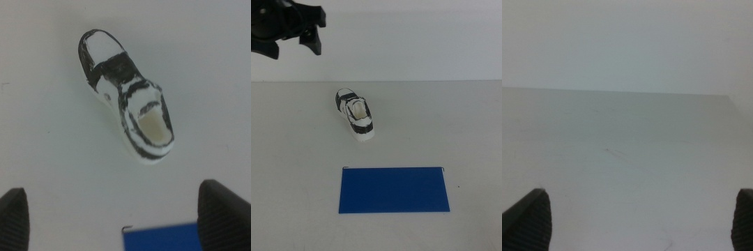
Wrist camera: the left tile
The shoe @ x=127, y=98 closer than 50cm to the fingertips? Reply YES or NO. YES
